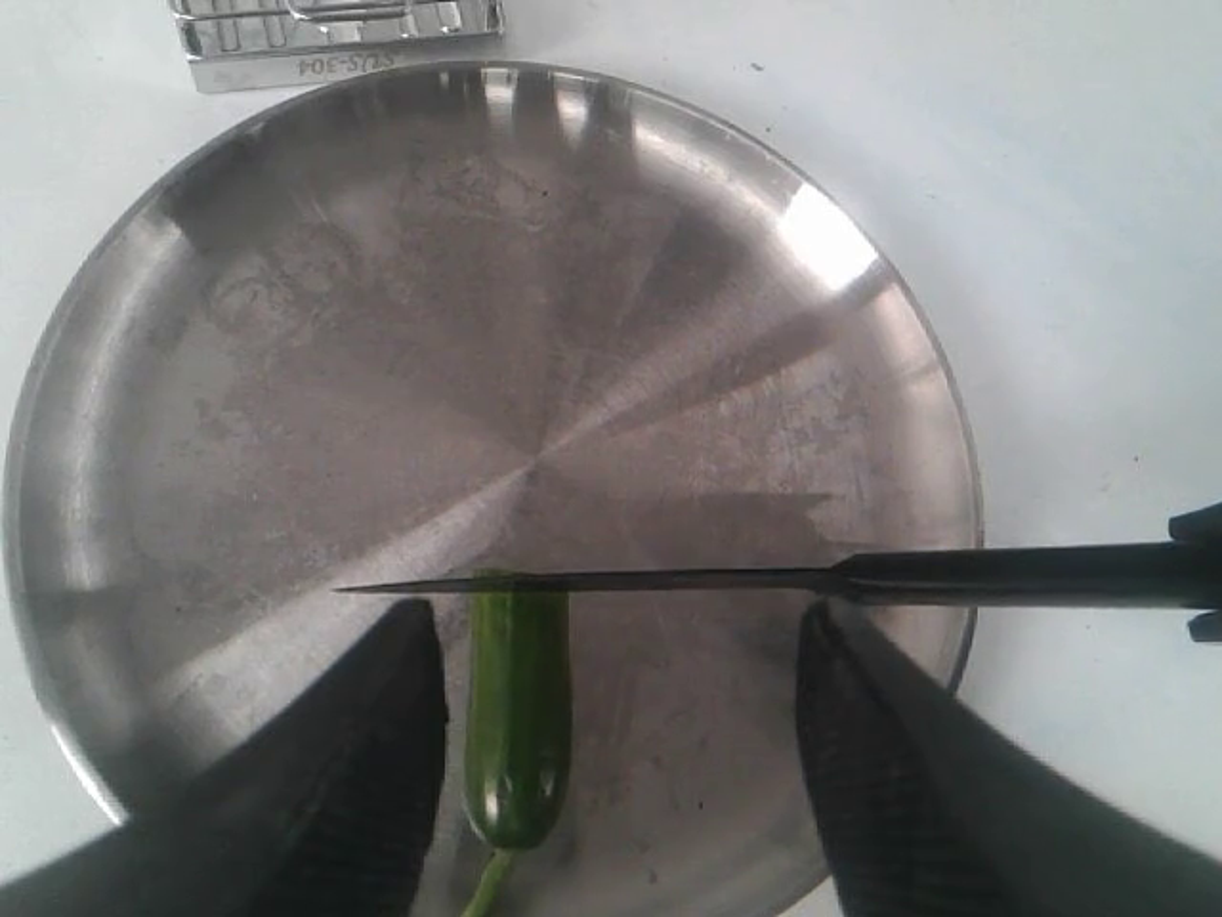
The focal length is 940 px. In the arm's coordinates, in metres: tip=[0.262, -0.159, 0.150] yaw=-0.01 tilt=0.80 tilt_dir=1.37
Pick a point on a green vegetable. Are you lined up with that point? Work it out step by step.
Green vegetable: pixel (518, 728)
Going straight down, the gripper lands at: (518, 747)
Error right in the image ≈ 0.000 m
Error up in the image ≈ 0.005 m
Image right, in the arm's axes = (cos(yaw), sin(yaw)) = (cos(-0.01), sin(-0.01)) = (1.000, -0.010)
Image up, in the arm's axes = (-sin(yaw), cos(yaw)) = (0.010, 1.000)
Move = error right * image right + error up * image up = 0.000 * (1.000, -0.010) + 0.005 * (0.010, 1.000) = (0.000, 0.005) m
Goal = tip + move = (0.262, -0.159) + (0.000, 0.005) = (0.262, -0.154) m
Distance to move = sqrt(0.000^2 + 0.005^2) = 0.005 m
Lined up (within 0.02 m)? 0.005 < 0.02, so yes
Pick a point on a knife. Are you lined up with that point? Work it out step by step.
Knife: pixel (764, 577)
Going straight down, the gripper lands at: (518, 747)
Error right in the image ≈ 0.072 m
Error up in the image ≈ 0.050 m
Image right, in the arm's axes = (cos(yaw), sin(yaw)) = (cos(-0.01), sin(-0.01)) = (1.000, -0.010)
Image up, in the arm's axes = (-sin(yaw), cos(yaw)) = (0.010, 1.000)
Move = error right * image right + error up * image up = 0.072 * (1.000, -0.010) + 0.050 * (0.010, 1.000) = (0.072, 0.049) m
Goal = tip + move = (0.262, -0.159) + (0.072, 0.049) = (0.334, -0.110) m
Distance to move = sqrt(0.072^2 + 0.049^2) = 0.087 m
Lined up (within 0.02 m)? 0.087 >= 0.02, so no
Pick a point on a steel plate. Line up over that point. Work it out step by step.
Steel plate: pixel (478, 287)
Going straight down, the gripper lands at: (518, 747)
Error right in the image ≈ -0.016 m
Error up in the image ≈ 0.138 m
Image right, in the arm's axes = (cos(yaw), sin(yaw)) = (cos(-0.01), sin(-0.01)) = (1.000, -0.010)
Image up, in the arm's axes = (-sin(yaw), cos(yaw)) = (0.010, 1.000)
Move = error right * image right + error up * image up = -0.016 * (1.000, -0.010) + 0.138 * (0.010, 1.000) = (-0.015, 0.138) m
Goal = tip + move = (0.262, -0.159) + (-0.015, 0.138) = (0.247, -0.021) m
Distance to move = sqrt((-0.015)^2 + 0.138^2) = 0.139 m
Already lined up (within 0.02 m)? 0.139 >= 0.02, so no
